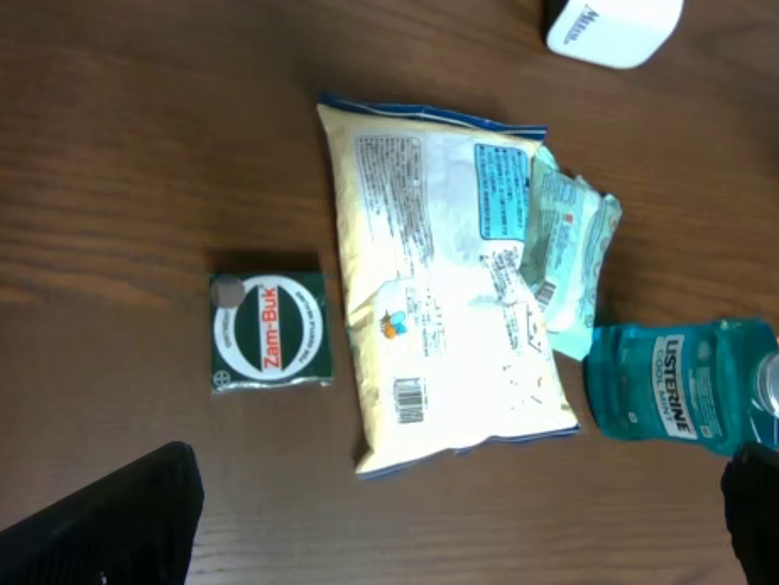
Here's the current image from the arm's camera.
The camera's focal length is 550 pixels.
Counting pixel columns from the left edge, does the translucent teal Listerine bottle at (698, 384) sit in a higher-numbered column than the soft teal wipes pack at (575, 215)?
Answer:
Yes
Which direction of camera yaw, left or right, would take the soft teal wipes pack at (575, 215) farther from the middle of the image?
Answer:
Left
To set a sponge in the same half of the image as the square green Zam-Buk tin at (267, 306), should the robot put it in the left or right half?
Answer:
Left
A person stands in front of the camera, facing it. Which of their hands, right or left, is farther from the square green Zam-Buk tin at (267, 306)?
Answer:
Left
